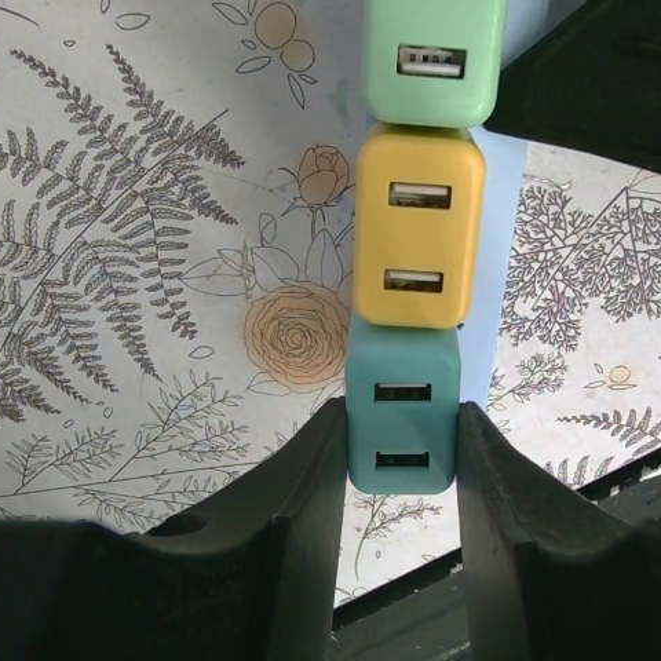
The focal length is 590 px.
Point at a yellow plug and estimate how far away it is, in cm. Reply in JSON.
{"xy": [420, 164], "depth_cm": 11.5}
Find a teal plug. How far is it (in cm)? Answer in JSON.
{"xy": [400, 358], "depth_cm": 12.7}
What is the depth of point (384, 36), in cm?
10.6
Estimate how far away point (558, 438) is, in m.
0.228
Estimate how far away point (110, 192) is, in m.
0.189
